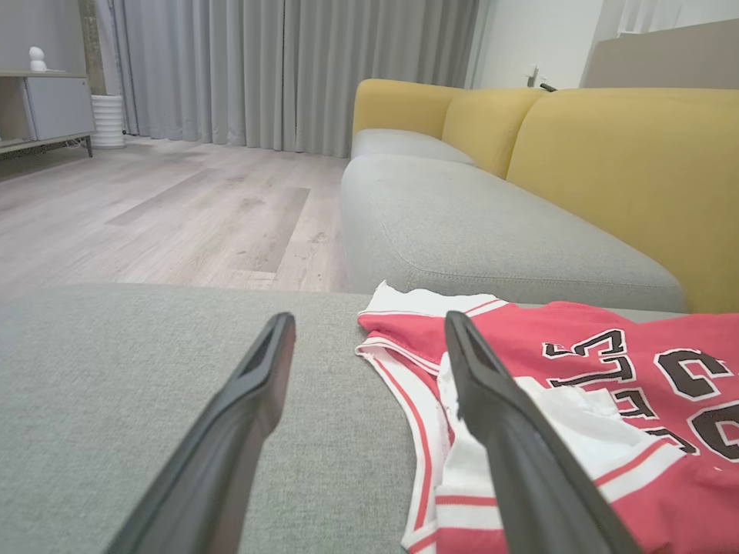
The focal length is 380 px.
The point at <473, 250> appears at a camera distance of 0.62 m.
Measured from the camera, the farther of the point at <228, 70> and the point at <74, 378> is the point at <228, 70>.
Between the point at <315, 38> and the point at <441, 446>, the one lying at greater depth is the point at <315, 38>.
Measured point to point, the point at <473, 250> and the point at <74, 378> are 0.54 m apart.
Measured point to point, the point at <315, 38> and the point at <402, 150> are 2.01 m apart.
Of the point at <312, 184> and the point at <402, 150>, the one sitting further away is the point at <312, 184>.
